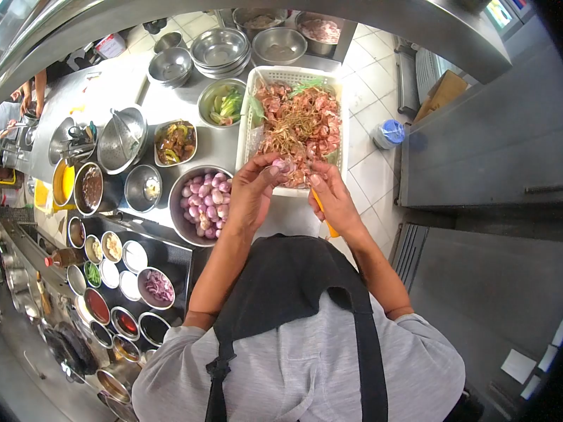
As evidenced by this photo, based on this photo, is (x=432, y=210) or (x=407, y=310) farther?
(x=432, y=210)

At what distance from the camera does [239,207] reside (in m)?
0.36

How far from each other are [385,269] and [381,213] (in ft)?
4.00

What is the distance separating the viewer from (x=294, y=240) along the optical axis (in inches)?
17.54

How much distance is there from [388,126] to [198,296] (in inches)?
55.25

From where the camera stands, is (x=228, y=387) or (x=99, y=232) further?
(x=99, y=232)

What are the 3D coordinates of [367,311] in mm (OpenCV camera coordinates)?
(125, 143, 268)

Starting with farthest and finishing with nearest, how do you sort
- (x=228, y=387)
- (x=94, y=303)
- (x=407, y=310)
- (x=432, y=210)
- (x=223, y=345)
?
(x=432, y=210) > (x=94, y=303) > (x=407, y=310) > (x=223, y=345) > (x=228, y=387)

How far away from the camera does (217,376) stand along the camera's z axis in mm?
173

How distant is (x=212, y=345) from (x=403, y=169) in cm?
146.6

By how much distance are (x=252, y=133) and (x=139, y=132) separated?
43.7cm

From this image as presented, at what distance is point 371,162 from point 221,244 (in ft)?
4.62

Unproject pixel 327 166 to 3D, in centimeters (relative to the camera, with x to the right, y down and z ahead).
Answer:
(8.6, -8.2, 39.1)

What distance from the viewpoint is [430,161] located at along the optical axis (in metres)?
1.05

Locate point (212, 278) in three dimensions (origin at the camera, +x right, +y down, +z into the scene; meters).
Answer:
(-0.130, 0.132, 0.389)

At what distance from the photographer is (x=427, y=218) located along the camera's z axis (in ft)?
3.70

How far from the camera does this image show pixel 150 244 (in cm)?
70.6

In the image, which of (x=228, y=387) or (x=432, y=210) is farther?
(x=432, y=210)

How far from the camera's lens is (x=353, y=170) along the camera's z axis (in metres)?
1.48

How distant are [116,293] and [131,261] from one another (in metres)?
0.25

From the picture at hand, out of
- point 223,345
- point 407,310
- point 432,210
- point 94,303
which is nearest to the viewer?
point 223,345

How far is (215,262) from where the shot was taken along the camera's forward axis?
15.25 inches

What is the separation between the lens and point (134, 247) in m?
0.63
